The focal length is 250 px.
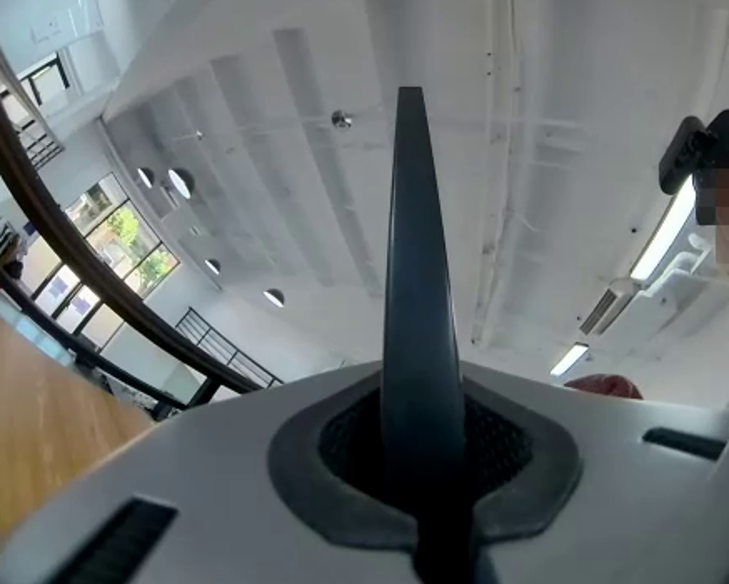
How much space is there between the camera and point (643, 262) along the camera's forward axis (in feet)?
4.585

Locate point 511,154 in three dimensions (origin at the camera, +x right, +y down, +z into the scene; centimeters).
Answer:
(141.9, -132.3, 195.1)

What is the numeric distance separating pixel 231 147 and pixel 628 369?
8.087m

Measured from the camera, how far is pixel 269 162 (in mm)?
4097

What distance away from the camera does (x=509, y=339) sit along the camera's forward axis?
450.6 centimetres

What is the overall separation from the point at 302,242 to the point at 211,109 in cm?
315.6

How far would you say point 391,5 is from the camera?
55.90 inches

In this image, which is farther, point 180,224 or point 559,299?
point 180,224

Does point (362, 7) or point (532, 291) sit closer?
point (362, 7)

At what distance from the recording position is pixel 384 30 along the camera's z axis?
64.94 inches

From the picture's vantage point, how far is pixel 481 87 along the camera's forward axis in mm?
1627

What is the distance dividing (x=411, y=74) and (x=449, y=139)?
79.5 centimetres

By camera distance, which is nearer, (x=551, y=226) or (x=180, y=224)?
(x=551, y=226)

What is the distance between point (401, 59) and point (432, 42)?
38.5 centimetres

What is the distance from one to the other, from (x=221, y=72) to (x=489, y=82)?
4.150m

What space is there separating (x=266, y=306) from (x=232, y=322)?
103.9cm

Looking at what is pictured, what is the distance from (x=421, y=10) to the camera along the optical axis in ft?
4.407

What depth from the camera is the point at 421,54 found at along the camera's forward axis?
1.676 metres

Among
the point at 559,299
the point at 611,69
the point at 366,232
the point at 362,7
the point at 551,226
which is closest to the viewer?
the point at 611,69

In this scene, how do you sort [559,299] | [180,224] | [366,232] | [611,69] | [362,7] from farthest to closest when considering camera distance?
[180,224] → [366,232] → [559,299] → [362,7] → [611,69]

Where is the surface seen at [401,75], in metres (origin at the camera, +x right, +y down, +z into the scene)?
(0.287, -2.161, 1.954)

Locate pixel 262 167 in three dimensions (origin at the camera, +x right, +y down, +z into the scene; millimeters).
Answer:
(-1922, -2152, 4182)

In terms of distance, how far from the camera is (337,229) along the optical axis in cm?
443.5
